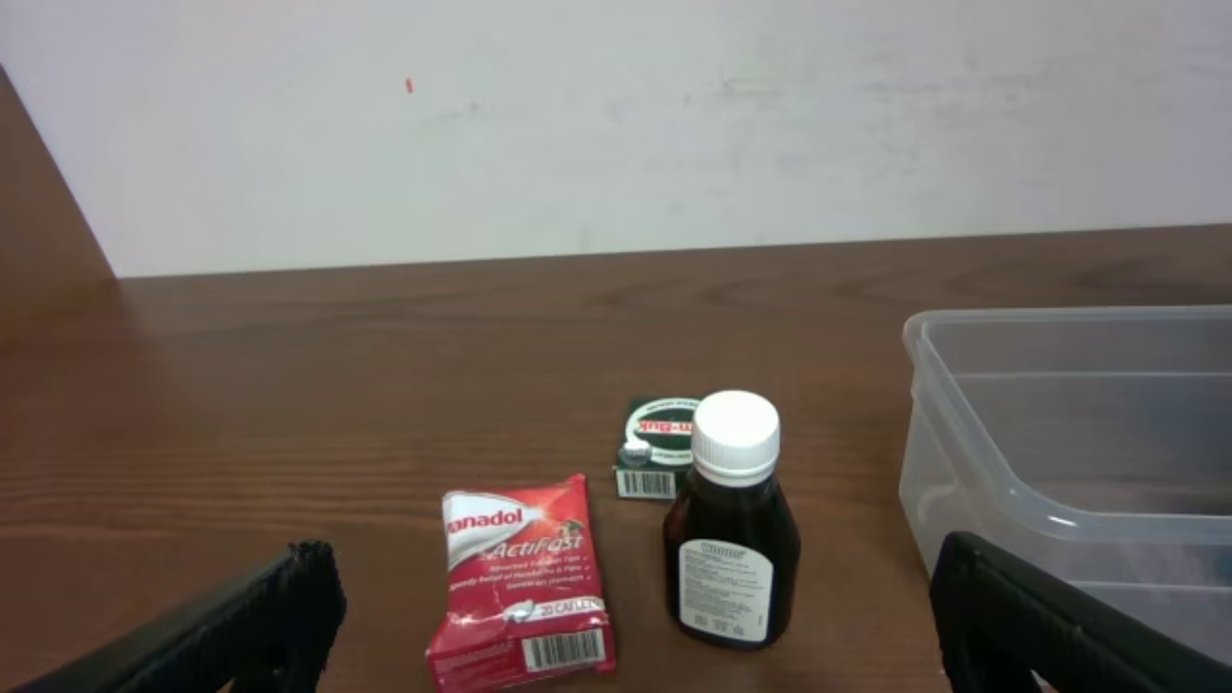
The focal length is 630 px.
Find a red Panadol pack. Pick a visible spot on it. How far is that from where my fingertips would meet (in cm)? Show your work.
Where the fingertips would meet: pixel (615, 568), depth ≈ 9.5 cm
Red Panadol pack: pixel (524, 632), depth ≈ 23.7 cm
Forward = object depth − fingertip depth = 23.7 − 9.5 = 14.2 cm
Right of the fingertips ≈ -3.6 cm
Down from the fingertips ≈ 7.5 cm
Total distance = √(forward² + right² + down²) = √(14.2² + (-3.6)² + 7.5²) = 16.5 cm
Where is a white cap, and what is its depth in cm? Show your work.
Pixel: (734, 416)
Edge pixels: (735, 391), (735, 486)
Apparent size = 486 − 391 = 95 px
Actual size ≈ 3.3 cm
Depth = focal length × actual size / apparent size = 630 × 3.3 / 95 = 21.9 cm
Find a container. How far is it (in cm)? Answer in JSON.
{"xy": [1067, 461], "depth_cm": 32.3}
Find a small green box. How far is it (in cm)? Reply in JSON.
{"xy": [651, 464], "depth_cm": 32.5}
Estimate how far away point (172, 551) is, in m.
0.323
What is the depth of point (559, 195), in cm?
59.2
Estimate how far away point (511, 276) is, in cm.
59.0
